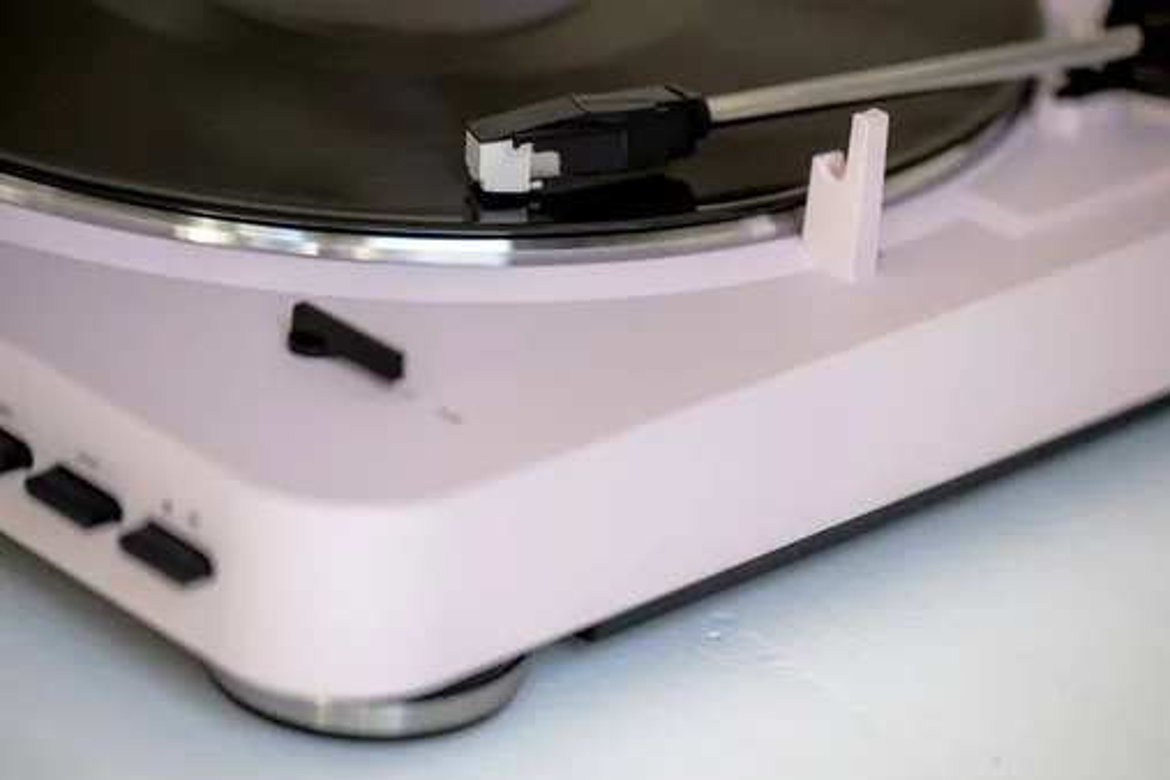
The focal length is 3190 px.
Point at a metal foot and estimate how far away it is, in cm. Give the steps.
Position in the image: (386, 714)
Endpoints: (231, 700), (513, 700)
Size in pixels = 513 - 231 = 282 px
Real size: about 4.9 cm
Distance = focal length * real size / size in pixels = 3190 * 4.9 / 282 = 55.4 cm
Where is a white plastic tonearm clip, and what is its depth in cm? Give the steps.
Position in the image: (848, 201)
Endpoints: (834, 275), (866, 111)
Size in pixels = sqrt((866 - 834)^2 + (275 - 111)^2) = 167 px
Real size: about 3.1 cm
Distance = focal length * real size / size in pixels = 3190 * 3.1 / 167 = 59.2 cm
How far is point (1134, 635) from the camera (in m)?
0.605
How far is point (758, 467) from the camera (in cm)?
56.0
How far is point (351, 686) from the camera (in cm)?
52.4
